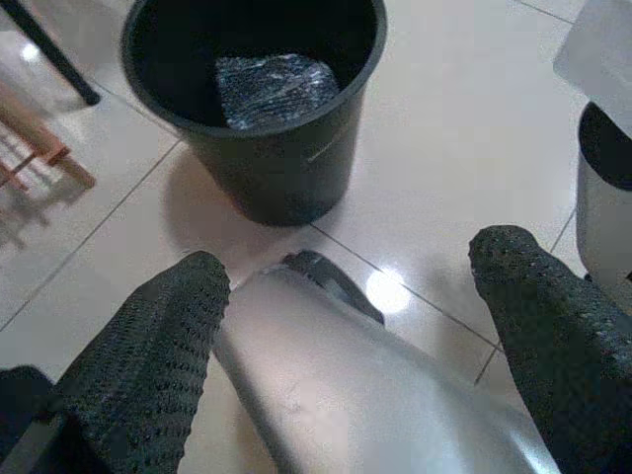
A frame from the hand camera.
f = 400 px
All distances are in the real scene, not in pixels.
The Euclidean distance from the spot at (176, 155) to the spot at (607, 103) measures 0.542 m.
The distance from the camera to the spot at (614, 64) is 0.233 m.
Of the pair the spot at (607, 103) and the spot at (8, 348), the one farther out is the spot at (8, 348).
Comparing the spot at (171, 439) with the spot at (416, 319), the nearer to the camera is the spot at (171, 439).
In camera coordinates, the spot at (16, 205) has a depth of 0.593 m.
The spot at (16, 205) and the spot at (171, 439) sit about 0.685 m from each other.
The spot at (176, 155) sits 0.610 m from the camera.
